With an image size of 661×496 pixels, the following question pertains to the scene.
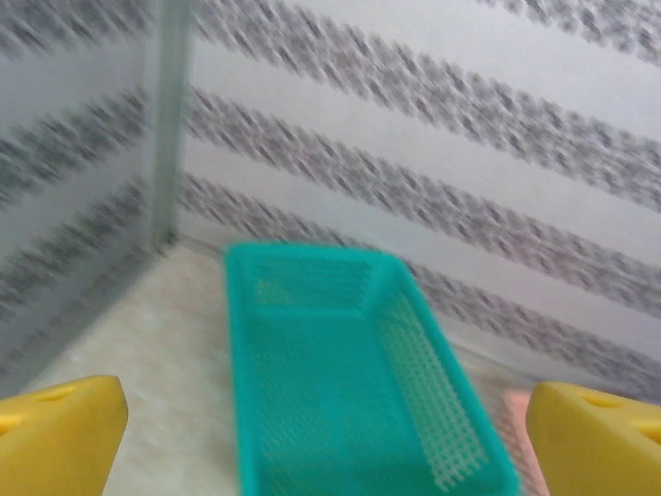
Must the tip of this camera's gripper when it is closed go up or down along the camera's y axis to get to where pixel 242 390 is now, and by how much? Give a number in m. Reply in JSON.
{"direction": "down", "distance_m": 0.092}

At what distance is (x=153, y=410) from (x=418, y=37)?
507 millimetres

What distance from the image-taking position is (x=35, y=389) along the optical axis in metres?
0.424

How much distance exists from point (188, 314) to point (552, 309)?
1.714ft

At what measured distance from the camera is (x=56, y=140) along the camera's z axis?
412 millimetres

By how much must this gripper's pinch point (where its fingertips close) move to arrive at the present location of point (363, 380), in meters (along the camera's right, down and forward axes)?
(0.051, 0.137, 0.445)

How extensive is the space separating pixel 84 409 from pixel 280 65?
0.502 m

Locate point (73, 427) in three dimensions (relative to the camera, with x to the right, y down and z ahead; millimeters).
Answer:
(-48, 34, 77)

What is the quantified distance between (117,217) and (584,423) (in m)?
0.608

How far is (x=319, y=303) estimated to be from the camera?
61.0cm

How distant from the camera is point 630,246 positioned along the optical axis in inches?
20.30

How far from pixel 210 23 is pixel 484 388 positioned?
2.050ft

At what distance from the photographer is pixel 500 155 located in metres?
0.498

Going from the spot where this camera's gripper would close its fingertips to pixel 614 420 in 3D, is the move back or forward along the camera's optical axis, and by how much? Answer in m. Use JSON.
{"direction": "back", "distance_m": 0.022}

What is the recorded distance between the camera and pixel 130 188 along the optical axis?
57.6 cm

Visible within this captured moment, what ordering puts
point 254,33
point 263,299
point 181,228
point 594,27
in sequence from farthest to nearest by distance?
1. point 181,228
2. point 263,299
3. point 254,33
4. point 594,27

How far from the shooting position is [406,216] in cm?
57.5

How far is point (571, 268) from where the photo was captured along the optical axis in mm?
552

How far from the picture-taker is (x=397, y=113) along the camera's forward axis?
50.3 cm

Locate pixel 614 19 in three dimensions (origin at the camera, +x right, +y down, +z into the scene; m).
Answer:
(0.290, -0.232, 0.401)

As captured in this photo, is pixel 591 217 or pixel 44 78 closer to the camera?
pixel 44 78

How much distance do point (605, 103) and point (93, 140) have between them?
0.578m

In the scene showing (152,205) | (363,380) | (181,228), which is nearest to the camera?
(363,380)

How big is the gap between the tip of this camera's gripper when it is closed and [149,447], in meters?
0.400

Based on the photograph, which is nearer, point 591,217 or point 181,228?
point 591,217

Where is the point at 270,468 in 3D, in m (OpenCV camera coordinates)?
(-0.056, 0.226, 0.420)
